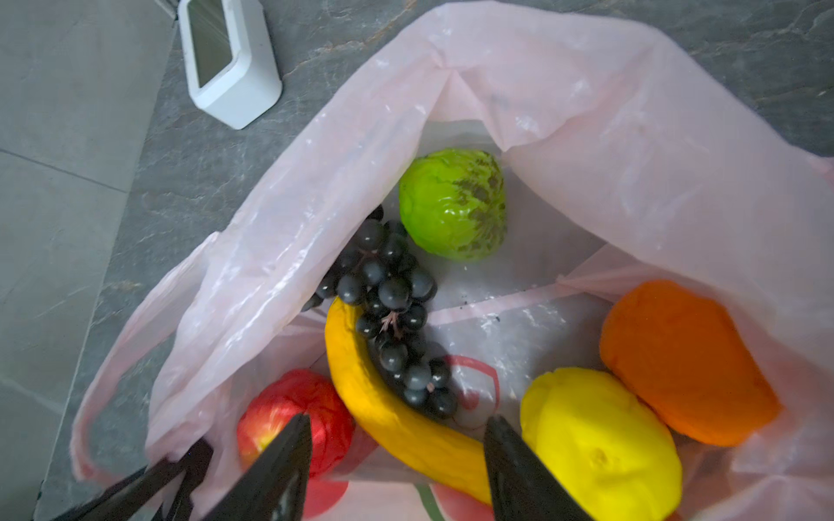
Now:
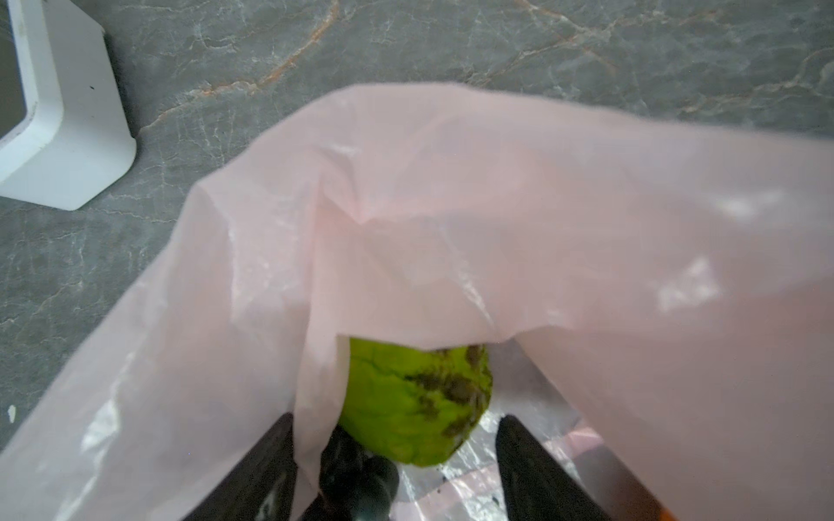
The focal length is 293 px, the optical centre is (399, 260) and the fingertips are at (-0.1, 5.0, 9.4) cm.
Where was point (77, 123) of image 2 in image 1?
[255, 67]
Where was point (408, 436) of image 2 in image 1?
[448, 220]
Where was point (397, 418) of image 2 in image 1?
[442, 210]
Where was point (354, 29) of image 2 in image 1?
[437, 0]
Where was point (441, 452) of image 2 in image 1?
[467, 233]
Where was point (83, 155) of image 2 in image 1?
[255, 88]
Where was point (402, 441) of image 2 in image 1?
[444, 224]
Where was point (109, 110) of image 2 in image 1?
[269, 61]
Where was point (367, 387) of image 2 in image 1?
[426, 186]
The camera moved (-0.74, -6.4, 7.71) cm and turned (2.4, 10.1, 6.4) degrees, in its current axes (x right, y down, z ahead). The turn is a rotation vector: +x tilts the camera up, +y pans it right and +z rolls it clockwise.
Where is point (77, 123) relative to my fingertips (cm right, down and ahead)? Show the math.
Match in image 1: (255, 67)
Lens distortion: small
With the camera's turn undone = (255, 67) rotated by (-2.4, -10.1, -6.4) degrees = (166, 84)
Disparity in x = 166 − 77 = 89 px
Pixels from centre = 166 − 399 = -233 px
Depth = (focal length × move right − pixels from centre × move ahead) / disparity = (293 × (-0.74) − (-233) × 7.71) / 89 = (-216.82 − (-1796.43)) / 89 = 1579.61 / 89 = 17.7 cm
Right of the camera ≈ -19.5 cm
Down from the camera ≈ -7.9 cm
Offset = (right, down, depth) − fingertips = (-19.5, -7.9, 17.7) − (-0.1, 5.0, 9.4) = (-19.4, -12.9, 8.3) cm
Between the fingers? no
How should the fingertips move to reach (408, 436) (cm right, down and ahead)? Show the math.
Match in image 1: (448, 220)
Lens distortion: small
With the camera's turn undone = (448, 220) rotated by (-2.4, -10.1, -6.4) degrees = (392, 231)
Disparity in y = 231 − 436 = -205 px
Pixels from centre = 231 − 260 = -29 px
Depth = (focal length × move down − pixels from centre × move ahead) / disparity = (293 × (-6.4) − (-29) × 7.71) / (-205) = (-1875.2 − (-223.59)) / (-205) = -1651.61 / (-205) = 8.1 cm
Right of the camera ≈ 0.3 cm
Down from the camera ≈ 4.6 cm
Offset = (right, down, depth) − fingertips = (0.3, 4.6, 8.1) − (-0.1, 5.0, 9.4) = (0.4, -0.4, -1.3) cm
Between the fingers? maybe
